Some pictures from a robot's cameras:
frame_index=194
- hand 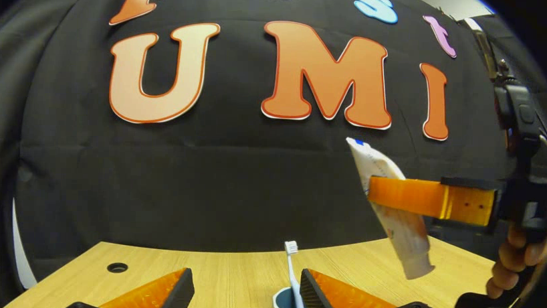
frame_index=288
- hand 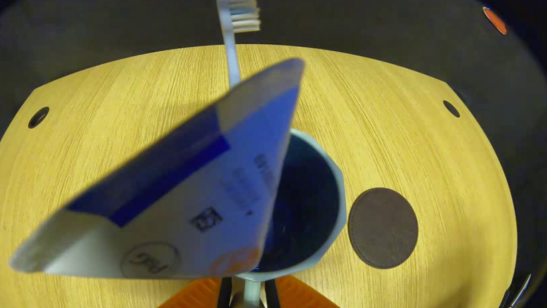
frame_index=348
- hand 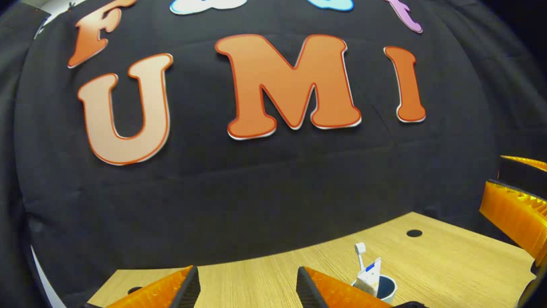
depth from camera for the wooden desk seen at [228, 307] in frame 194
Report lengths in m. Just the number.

0.298

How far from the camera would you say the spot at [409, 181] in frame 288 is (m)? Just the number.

0.285

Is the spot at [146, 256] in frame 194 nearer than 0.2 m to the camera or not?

No.

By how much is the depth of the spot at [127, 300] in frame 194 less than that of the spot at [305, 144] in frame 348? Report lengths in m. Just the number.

0.435

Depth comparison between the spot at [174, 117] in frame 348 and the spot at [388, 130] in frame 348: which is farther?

spot at [388, 130] in frame 348

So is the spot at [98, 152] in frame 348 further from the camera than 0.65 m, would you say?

No.

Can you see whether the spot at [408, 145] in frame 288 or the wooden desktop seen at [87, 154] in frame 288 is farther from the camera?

spot at [408, 145] in frame 288

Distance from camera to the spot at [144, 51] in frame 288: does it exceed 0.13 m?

Yes.

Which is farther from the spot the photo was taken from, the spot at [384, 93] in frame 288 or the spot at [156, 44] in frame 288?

spot at [384, 93] in frame 288

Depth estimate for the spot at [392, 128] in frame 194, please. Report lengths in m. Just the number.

0.592

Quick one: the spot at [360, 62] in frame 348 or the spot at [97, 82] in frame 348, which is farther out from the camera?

spot at [360, 62] in frame 348

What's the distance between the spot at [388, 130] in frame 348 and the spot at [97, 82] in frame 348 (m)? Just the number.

0.784

